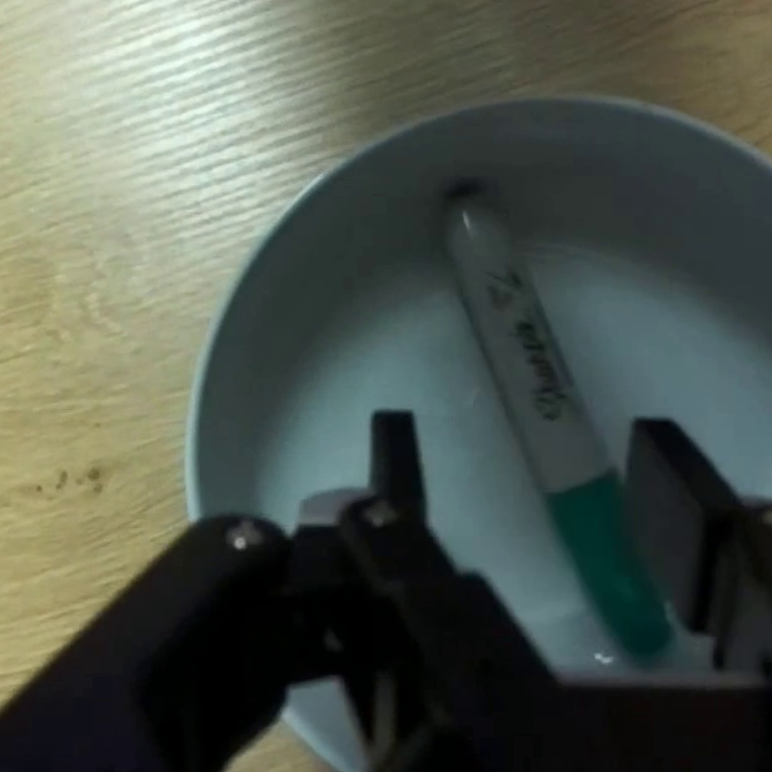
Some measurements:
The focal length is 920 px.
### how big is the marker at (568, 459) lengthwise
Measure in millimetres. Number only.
149

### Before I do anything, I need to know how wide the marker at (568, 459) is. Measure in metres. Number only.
0.021

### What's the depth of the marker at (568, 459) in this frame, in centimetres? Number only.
26.8

